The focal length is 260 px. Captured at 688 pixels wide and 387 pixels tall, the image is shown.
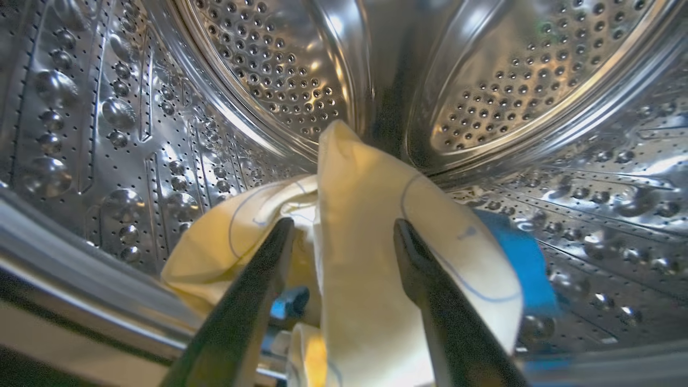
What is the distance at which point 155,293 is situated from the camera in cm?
12.2

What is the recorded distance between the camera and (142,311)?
0.367 feet

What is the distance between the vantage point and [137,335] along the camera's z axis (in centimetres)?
10.6

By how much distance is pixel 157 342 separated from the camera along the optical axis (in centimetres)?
10.9

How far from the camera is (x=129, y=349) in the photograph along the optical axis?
0.102m

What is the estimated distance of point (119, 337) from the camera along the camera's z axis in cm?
10.2

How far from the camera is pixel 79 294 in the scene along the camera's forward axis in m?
0.098

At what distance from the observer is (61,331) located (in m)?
0.089

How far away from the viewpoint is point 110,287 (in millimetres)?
109
